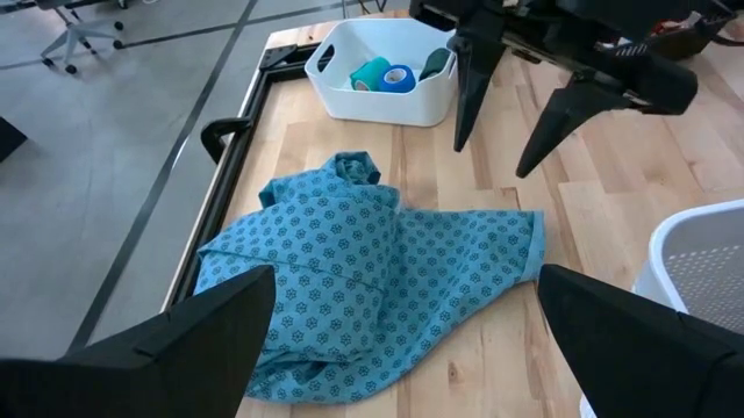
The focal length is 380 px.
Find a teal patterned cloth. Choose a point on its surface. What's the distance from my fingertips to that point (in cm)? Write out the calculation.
Where the fingertips would meet: pixel (410, 278), depth ≈ 11.0 cm
Teal patterned cloth: pixel (391, 271), depth ≈ 35.7 cm
Forward = object depth - fingertip depth = 35.7 - 11.0 = 24.7 cm
Right of the fingertips ≈ 0.5 cm
Down from the fingertips ≈ 3.6 cm
Total distance = √(forward² + right² + down²) = √(24.7² + 0.5² + 3.6²) = 25.0 cm
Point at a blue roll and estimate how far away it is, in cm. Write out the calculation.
Location: (396, 80)
Edge pixels: (380, 78), (414, 78)
Apparent span = 414 - 380 = 34 px
Actual span ≈ 4.5 cm
Distance from the camera = focal length × actual span / apparent span = 380 × 4.5 / 34 = 50.3 cm
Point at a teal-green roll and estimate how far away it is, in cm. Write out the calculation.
Location: (365, 77)
Edge pixels: (361, 90), (376, 58)
Apparent span = √((376 - 361)² + (90 - 58)²) = 35 px
Actual span ≈ 5.2 cm
Distance from the camera = focal length × actual span / apparent span = 380 × 5.2 / 35 = 56.5 cm
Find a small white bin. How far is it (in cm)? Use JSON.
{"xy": [399, 40], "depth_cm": 55.1}
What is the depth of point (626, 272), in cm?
33.5
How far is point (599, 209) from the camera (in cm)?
37.7
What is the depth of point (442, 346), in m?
0.327
